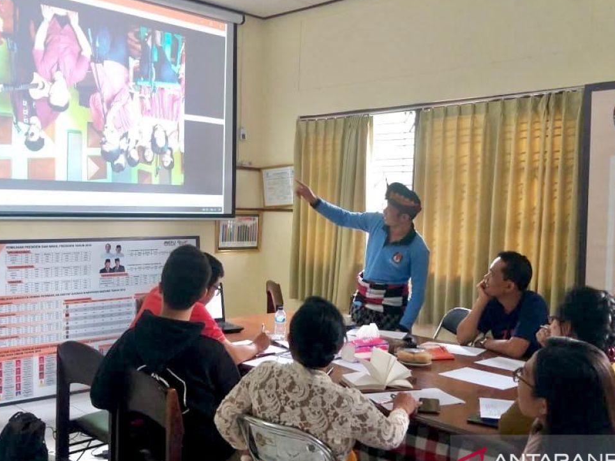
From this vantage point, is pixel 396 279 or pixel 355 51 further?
pixel 355 51

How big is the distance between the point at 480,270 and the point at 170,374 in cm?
224

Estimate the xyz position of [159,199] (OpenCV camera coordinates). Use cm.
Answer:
(-105, -22, 439)

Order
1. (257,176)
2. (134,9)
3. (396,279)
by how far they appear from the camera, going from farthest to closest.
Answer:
(257,176) > (134,9) > (396,279)

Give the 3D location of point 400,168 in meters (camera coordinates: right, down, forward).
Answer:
(0.64, -0.43, 4.25)

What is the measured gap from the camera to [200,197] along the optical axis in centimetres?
463

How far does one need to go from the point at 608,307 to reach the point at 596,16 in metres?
2.12

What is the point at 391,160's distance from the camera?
4.31m

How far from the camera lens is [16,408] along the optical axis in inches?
148

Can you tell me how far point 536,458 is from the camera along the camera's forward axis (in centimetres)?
136

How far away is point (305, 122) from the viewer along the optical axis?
473 cm

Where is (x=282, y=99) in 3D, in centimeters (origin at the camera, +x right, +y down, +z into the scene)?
(-20, -106, 498)

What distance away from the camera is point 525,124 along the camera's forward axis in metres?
3.50

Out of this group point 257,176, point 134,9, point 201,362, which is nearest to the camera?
point 201,362

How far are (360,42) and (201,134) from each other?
4.37 ft

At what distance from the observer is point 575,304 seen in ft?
6.00

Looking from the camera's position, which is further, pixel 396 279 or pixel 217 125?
pixel 217 125

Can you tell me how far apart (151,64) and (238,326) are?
7.02ft

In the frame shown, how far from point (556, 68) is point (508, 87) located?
28 centimetres

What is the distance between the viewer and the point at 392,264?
132 inches

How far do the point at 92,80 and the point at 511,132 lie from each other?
2635 mm

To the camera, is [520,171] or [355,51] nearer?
[520,171]

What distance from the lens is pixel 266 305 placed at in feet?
16.2
